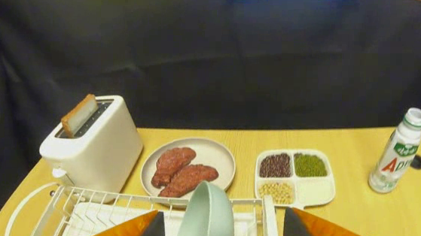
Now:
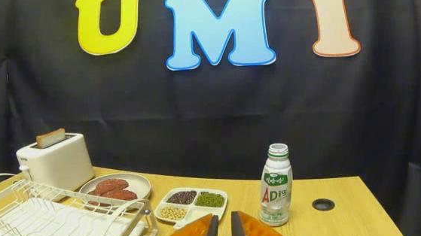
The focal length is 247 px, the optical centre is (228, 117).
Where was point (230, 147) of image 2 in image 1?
[306, 88]
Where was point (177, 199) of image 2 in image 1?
[271, 169]
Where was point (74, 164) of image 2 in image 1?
[121, 142]
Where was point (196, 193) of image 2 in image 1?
[288, 157]
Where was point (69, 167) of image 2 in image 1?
[115, 150]
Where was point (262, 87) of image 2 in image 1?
[342, 23]
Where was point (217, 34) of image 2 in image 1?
out of view
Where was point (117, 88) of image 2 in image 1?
[153, 26]
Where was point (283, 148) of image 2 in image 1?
[420, 116]
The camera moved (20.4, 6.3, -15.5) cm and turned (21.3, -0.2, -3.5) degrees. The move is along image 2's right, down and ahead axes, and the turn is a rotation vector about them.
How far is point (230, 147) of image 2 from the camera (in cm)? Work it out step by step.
In image 1: (306, 88)
Lens distortion: too large to triangulate
Estimated depth ≈ 79.5 cm
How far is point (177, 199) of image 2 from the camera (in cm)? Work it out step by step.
In image 1: (271, 169)
Lens distortion: too large to triangulate
Estimated depth ≈ 55.9 cm
